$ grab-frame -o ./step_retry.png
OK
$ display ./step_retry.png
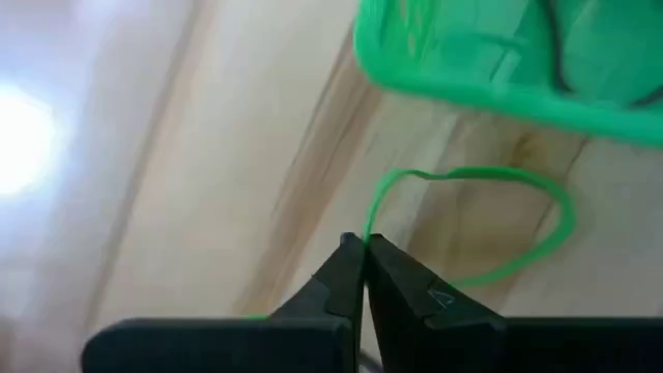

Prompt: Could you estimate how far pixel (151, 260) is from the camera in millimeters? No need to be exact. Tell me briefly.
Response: 135mm, roughly.

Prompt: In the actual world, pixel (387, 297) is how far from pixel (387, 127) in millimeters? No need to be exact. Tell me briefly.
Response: Around 60mm, point to point.

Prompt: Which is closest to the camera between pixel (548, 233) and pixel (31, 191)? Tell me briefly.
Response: Going with pixel (548, 233).

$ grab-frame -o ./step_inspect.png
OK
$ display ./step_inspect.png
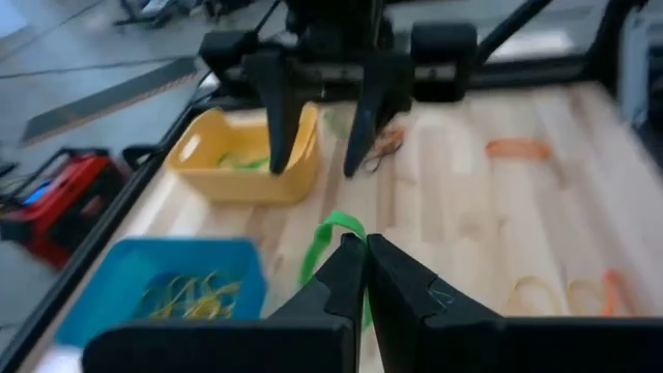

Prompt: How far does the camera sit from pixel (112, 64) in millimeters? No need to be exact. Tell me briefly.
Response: Looks like 3387mm.

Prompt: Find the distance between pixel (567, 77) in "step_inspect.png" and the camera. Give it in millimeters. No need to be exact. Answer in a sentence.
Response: It's roughly 528mm from the lens.

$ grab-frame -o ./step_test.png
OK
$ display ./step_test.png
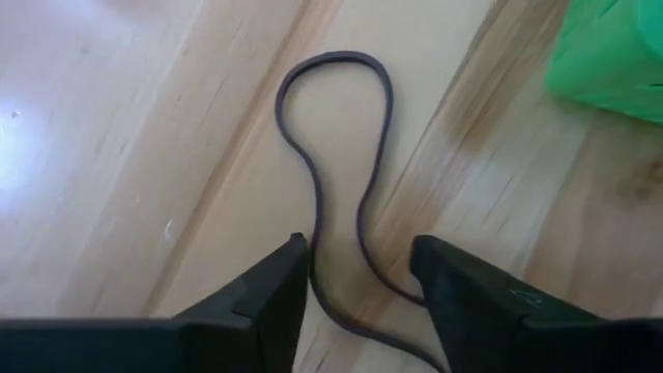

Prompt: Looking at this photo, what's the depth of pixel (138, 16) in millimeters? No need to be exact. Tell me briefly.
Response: Looks like 112mm.

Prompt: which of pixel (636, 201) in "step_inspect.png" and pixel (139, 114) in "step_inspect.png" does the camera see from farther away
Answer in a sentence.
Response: Pixel (139, 114) in "step_inspect.png" is farther.

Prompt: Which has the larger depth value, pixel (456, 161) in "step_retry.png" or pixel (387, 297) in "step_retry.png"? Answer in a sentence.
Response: Pixel (456, 161) in "step_retry.png" is the farther one.

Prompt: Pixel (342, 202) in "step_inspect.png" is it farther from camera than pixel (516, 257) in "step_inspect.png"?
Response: Yes

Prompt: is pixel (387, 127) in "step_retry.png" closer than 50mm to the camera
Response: No

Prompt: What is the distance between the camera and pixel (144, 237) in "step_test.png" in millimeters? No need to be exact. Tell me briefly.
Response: Around 115mm.

